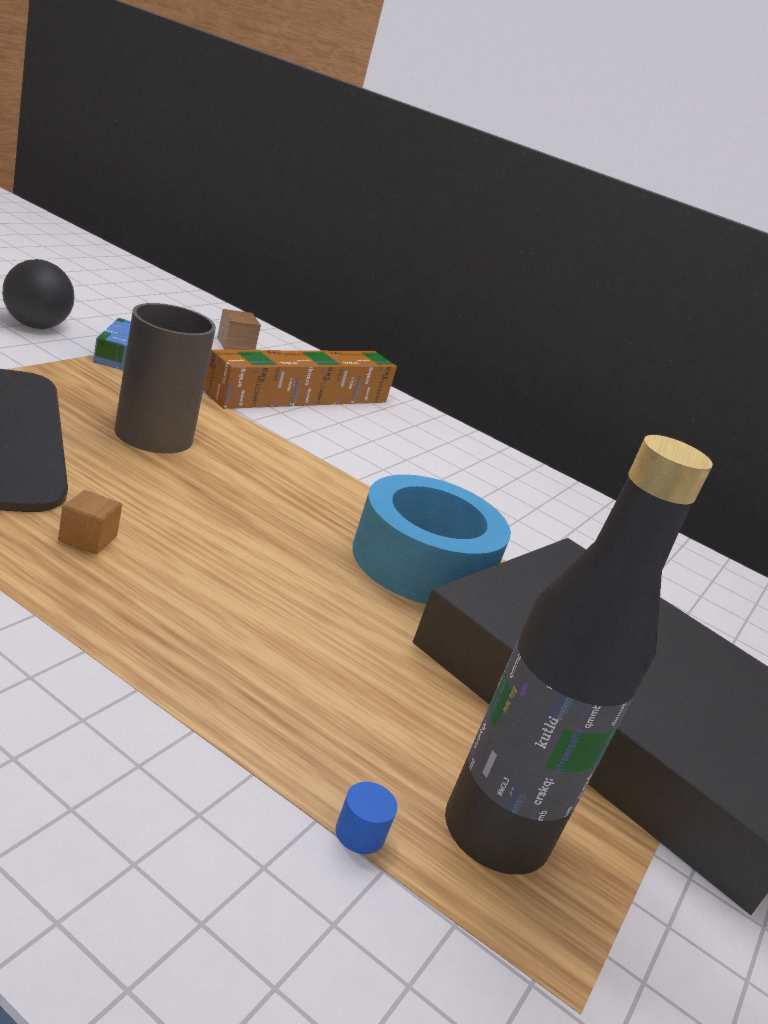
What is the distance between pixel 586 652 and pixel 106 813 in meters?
0.24

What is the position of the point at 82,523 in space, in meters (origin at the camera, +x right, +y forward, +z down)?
(-0.197, 0.592, 0.008)

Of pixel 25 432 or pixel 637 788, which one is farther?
pixel 25 432

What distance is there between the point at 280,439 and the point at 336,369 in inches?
4.91

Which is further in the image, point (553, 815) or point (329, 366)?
point (329, 366)

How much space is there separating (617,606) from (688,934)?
7.63 inches

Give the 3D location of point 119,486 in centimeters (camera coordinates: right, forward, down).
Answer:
(-20.0, 68.5, -1.9)

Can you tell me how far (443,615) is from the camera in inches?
23.27

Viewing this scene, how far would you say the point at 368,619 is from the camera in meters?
0.62

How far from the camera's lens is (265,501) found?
72.7cm

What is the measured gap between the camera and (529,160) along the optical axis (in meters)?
1.04

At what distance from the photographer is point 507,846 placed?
45.3cm

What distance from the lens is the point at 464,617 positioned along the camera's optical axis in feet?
1.90

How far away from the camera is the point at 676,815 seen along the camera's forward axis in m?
0.50

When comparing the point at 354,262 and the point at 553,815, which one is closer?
the point at 553,815

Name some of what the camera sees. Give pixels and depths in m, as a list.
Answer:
- block (238, 330): 0.990 m

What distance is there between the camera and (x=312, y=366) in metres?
0.90

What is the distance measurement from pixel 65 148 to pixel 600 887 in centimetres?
137.8
